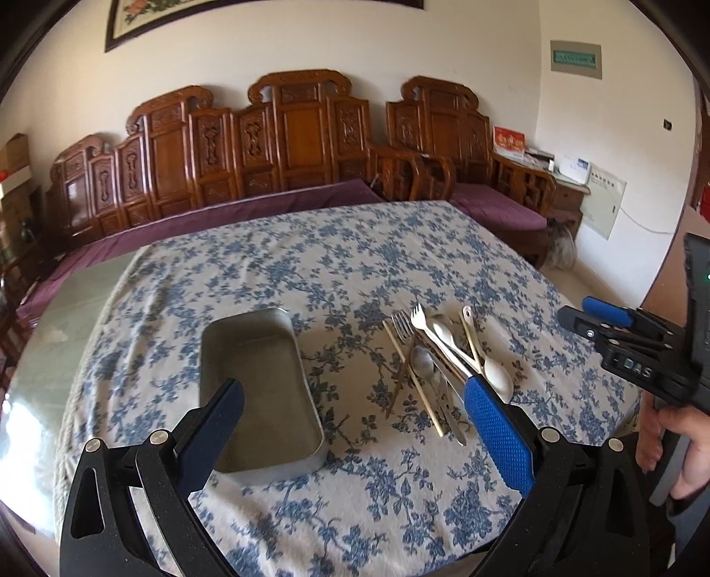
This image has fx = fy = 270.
pixel <574, 356> depth from viewpoint: 0.342m
nearer the camera, pixel <169, 258> or pixel <241, 422>: pixel <241, 422>
sensor-to-pixel <352, 385> distance: 0.327m
pixel <562, 235> observed depth: 1.382m
pixel <523, 363> depth from viewpoint: 0.342m
estimated depth of pixel <549, 220>: 1.313m
